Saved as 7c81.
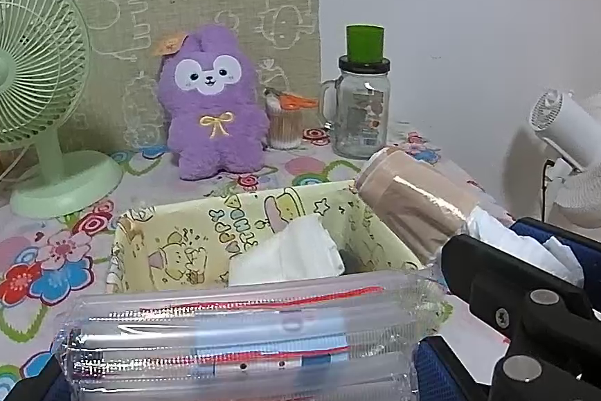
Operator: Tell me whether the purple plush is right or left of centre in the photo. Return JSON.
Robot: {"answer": "left"}
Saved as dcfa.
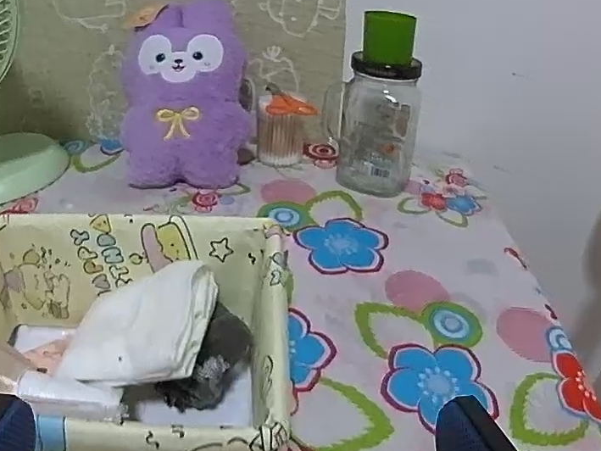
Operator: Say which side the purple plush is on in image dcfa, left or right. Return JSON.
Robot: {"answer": "left"}
